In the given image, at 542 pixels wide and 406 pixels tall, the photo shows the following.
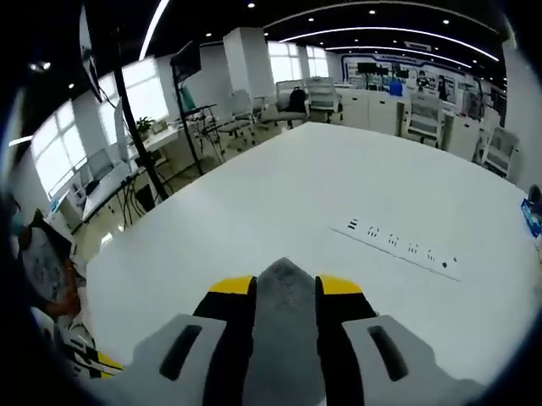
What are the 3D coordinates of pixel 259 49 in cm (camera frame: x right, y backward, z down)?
(-51.9, -338.4, -381.3)

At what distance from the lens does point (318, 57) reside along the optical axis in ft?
16.47

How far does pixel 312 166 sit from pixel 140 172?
0.57 m

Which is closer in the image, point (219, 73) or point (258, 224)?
point (258, 224)

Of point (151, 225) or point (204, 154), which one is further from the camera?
point (204, 154)

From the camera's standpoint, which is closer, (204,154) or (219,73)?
(204,154)

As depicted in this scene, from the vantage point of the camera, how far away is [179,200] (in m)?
0.47

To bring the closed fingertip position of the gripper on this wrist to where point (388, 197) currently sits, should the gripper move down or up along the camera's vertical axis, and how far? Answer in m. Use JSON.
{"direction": "up", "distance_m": 0.057}

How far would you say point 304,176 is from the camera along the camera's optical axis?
473 mm

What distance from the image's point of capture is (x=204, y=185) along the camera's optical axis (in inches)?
20.41

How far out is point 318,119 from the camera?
2.59m

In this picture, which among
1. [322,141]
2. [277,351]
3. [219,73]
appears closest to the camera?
[277,351]

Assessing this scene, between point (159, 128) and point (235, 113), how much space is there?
1.47 meters

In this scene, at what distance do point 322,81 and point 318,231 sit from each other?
2.68 meters

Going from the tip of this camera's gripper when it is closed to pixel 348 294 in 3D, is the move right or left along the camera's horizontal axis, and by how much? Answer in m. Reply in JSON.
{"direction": "right", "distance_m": 0.026}

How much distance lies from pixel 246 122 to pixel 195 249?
9.811 feet

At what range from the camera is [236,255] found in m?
0.30

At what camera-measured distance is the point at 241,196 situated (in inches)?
17.31

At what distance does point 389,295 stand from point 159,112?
467.2cm

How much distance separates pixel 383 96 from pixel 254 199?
8.676 feet

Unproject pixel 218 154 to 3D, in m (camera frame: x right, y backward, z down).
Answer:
(-1.067, -2.904, -0.757)

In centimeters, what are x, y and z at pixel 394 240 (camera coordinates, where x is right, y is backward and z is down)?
(20.4, -26.6, 7.6)

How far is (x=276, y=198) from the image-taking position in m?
0.41

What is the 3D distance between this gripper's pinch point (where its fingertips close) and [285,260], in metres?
0.13

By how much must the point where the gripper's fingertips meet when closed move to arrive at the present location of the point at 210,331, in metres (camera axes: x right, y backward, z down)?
(-0.038, 0.076, -0.003)

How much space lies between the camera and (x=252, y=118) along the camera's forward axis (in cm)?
308.7

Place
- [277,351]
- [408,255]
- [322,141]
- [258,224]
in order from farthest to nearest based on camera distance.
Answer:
[322,141], [258,224], [408,255], [277,351]
